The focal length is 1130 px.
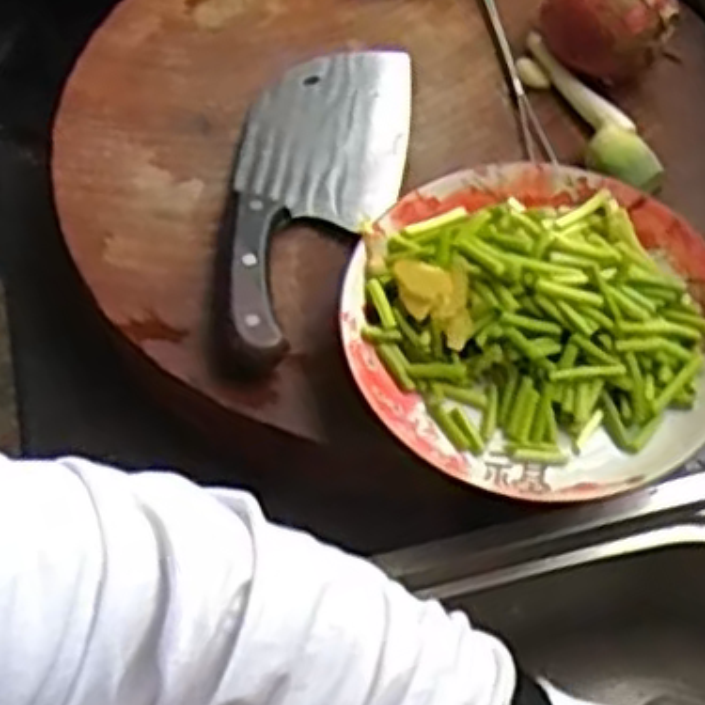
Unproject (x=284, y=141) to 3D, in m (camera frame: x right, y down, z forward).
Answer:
(-0.041, -0.126, 0.666)

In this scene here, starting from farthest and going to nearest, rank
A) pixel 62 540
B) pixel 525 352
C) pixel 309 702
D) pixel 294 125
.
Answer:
pixel 294 125 > pixel 525 352 > pixel 309 702 > pixel 62 540

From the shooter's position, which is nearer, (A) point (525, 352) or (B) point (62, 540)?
(B) point (62, 540)

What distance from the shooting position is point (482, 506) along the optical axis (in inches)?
23.44

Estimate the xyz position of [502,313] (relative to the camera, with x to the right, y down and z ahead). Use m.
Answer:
(0.075, -0.020, 0.567)

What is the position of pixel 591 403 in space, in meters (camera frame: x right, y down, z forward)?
(0.118, 0.025, 0.565)

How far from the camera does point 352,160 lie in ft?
2.17

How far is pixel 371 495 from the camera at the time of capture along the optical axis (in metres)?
0.59

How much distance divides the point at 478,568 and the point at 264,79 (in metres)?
0.33

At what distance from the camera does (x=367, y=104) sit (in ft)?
2.25

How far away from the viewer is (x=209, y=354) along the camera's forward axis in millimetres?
594

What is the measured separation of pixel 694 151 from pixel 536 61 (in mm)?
114

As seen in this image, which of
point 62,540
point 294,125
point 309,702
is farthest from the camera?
point 294,125

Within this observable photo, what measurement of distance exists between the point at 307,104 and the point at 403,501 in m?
0.25

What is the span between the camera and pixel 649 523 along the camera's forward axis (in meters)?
0.60

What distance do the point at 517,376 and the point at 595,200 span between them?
4.66 inches

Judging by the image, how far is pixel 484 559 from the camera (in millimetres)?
597

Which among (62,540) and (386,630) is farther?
(386,630)

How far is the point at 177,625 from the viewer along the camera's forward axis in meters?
0.32

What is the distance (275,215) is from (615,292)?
0.19 metres

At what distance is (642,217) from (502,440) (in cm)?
15.0

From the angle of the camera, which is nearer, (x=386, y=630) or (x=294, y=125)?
(x=386, y=630)

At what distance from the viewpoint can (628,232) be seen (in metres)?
0.60
